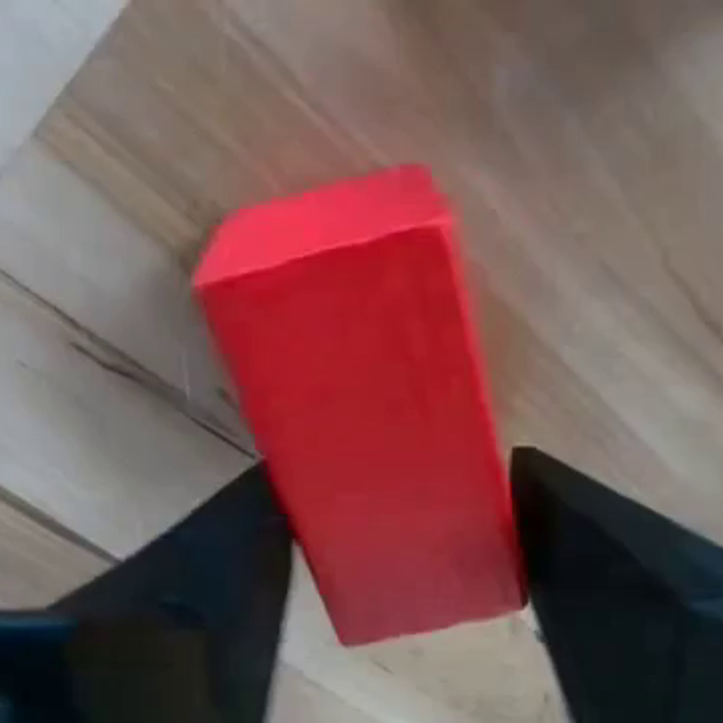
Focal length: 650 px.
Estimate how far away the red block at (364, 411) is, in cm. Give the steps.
Actual size: about 2.7 cm
Endpoints: (256, 437), (485, 383)
Size in pixels = sqrt((485 - 256)^2 + (437 - 383)^2) = 235 px
Distance = focal length * actual size / size in pixels = 650 * 2.7 / 235 = 7.5 cm
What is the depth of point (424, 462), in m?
0.08
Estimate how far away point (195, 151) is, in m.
0.09
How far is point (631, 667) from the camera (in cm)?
6.9
